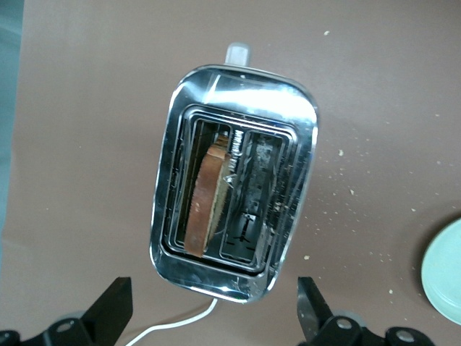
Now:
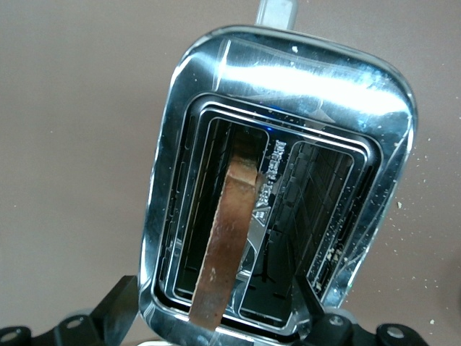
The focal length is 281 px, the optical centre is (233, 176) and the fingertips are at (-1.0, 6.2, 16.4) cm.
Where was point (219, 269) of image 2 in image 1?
[201, 203]
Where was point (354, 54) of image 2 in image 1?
[277, 78]
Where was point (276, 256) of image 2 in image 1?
[252, 229]
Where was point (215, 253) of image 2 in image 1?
[198, 194]
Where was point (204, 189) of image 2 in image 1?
[195, 171]
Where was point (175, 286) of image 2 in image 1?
[176, 238]
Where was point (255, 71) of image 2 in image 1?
[221, 90]
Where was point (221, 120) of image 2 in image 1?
[203, 121]
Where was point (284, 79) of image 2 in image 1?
[238, 94]
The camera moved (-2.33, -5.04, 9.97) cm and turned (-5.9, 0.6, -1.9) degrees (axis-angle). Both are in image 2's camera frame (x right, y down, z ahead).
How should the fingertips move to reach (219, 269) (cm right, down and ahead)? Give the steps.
Match in image 1: (201, 203)
Lens distortion: small
Without the rotation = (201, 203) rotated by (5.9, -0.6, 1.9) degrees = (198, 173)
Disparity in y = 173 - 269 = -96 px
Pixels from centre = 173 - 176 = -3 px
Depth = (focal length × move down - pixels from centre × move ahead) / disparity = (281 × (-5.04) - (-3) × 9.97) / (-96) = (-1416.24 - (-29.91)) / (-96) = -1386.33 / (-96) = 14.4 cm
Right of the camera = (x - centre x) × depth / focal length = (219 - 233) × 14.4 / 281 = -0.7 cm
Down from the camera = (y - centre y) × depth / focal length = (269 - 176) × 14.4 / 281 = 4.8 cm
Offset = (right, down, depth) - fingertips = (-0.7, 4.8, 14.4) - (-1.0, 6.2, 16.4) = (0.3, -1.4, -2.0) cm
Is that point where the fingertips would close? maybe
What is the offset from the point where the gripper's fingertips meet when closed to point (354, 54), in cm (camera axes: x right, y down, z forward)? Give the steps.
Match in image 1: (277, 78)
Lens distortion: small
Without the rotation = (277, 78) rotated by (5.9, -0.6, 1.9) degrees = (280, 46)
Disparity in x = 280 - 354 = -74 px
Pixels from centre = 280 - 233 = 47 px
Depth = (focal length × move right - pixels from centre × move ahead) / disparity = (281 × (-2.33) - 47 × 9.97) / (-74) = (-654.73 - 468.59) / (-74) = -1123.32 / (-74) = 15.2 cm
Right of the camera = (x - centre x) × depth / focal length = (354 - 233) × 15.2 / 281 = 6.5 cm
Down from the camera = (y - centre y) × depth / focal length = (54 - 176) × 15.2 / 281 = -6.6 cm
Offset = (right, down, depth) - fingertips = (6.5, -6.6, 15.2) - (-1.0, 6.2, 16.4) = (7.5, -12.8, -1.2) cm
Is that point where the fingertips would close? no
